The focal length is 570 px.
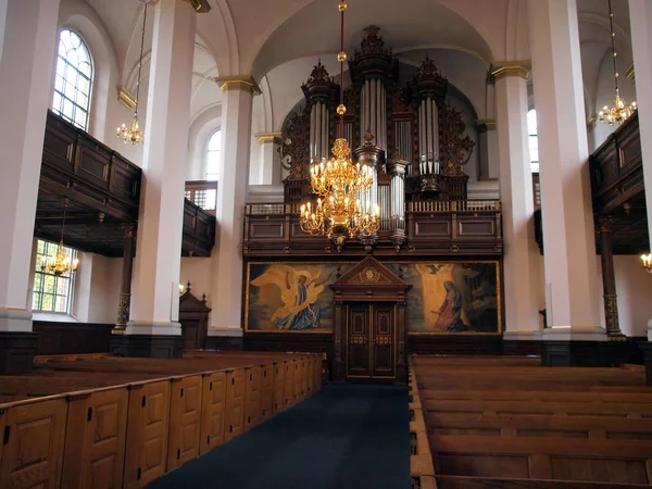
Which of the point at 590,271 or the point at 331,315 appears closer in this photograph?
the point at 590,271

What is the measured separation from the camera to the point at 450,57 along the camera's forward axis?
20.3 metres

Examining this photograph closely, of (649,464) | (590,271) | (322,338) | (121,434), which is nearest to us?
(649,464)

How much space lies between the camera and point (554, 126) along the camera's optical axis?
1038 centimetres

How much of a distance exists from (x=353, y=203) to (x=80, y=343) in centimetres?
922

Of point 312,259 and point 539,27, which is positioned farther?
point 312,259

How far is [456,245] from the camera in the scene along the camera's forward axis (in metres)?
16.1

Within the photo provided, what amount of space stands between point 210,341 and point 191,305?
1.55 meters

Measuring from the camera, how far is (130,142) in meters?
16.9

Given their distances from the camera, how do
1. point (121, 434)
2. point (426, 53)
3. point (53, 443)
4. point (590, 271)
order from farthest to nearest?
1. point (426, 53)
2. point (590, 271)
3. point (121, 434)
4. point (53, 443)

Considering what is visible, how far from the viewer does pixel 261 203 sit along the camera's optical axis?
671 inches

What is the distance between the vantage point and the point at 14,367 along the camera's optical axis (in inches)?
273

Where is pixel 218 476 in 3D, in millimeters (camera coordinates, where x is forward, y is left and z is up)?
(5496, 1027, -2226)

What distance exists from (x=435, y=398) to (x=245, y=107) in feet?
45.5

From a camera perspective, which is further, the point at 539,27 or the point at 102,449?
the point at 539,27

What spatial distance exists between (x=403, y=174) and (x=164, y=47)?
7.45 metres

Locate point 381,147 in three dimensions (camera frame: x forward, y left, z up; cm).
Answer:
(1797, -176, 305)

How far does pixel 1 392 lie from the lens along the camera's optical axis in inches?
193

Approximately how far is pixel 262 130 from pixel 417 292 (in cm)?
933

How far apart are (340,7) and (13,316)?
8.26 m

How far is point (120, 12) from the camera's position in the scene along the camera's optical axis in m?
17.0

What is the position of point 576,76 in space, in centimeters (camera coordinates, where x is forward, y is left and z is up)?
(1048, -458, 307)

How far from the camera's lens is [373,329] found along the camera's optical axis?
54.3 ft
